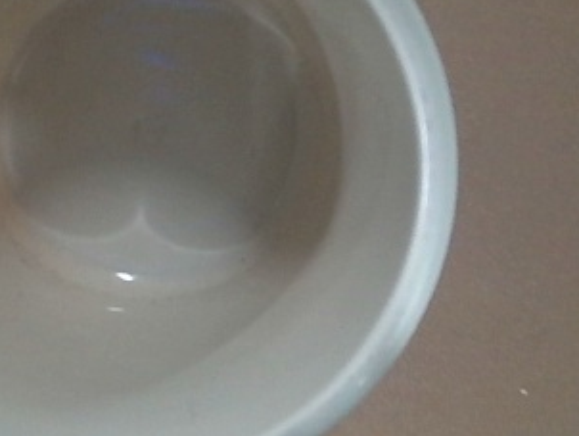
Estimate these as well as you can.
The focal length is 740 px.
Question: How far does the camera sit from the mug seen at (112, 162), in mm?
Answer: 180 mm

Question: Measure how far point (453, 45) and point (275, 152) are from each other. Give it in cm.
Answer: 5.2 cm

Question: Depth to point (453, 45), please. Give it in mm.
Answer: 188 mm

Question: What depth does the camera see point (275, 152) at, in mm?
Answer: 186 mm

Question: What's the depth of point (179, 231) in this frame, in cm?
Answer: 18.5 cm

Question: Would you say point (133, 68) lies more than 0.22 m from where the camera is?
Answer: no

